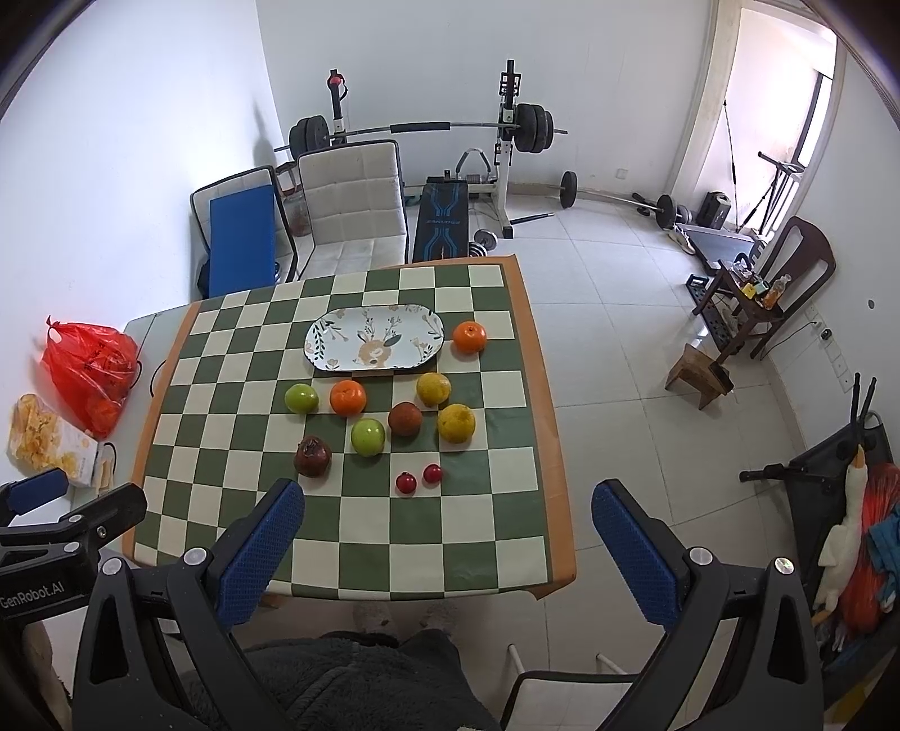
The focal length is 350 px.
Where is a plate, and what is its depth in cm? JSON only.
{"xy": [376, 336], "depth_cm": 66.3}
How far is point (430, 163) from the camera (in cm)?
204.2
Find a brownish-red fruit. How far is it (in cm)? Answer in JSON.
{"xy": [404, 420], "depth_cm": 53.4}
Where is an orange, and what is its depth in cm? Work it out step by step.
Location: (348, 394)
Edge pixels: (330, 404), (365, 391)
Apparent size = sqrt((365 - 330)^2 + (404 - 391)^2) = 37 px
Real size: about 6.3 cm
Distance = focal length * real size / apparent size = 350 * 6.3 / 37 = 59.6 cm
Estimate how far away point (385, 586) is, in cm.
43.7
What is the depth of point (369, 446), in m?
0.520
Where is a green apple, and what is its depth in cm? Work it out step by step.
Location: (367, 435)
Edge pixels: (368, 418), (368, 456)
Apparent size = 456 - 418 = 38 px
Real size: about 6.1 cm
Distance = focal length * real size / apparent size = 350 * 6.1 / 38 = 56.2 cm
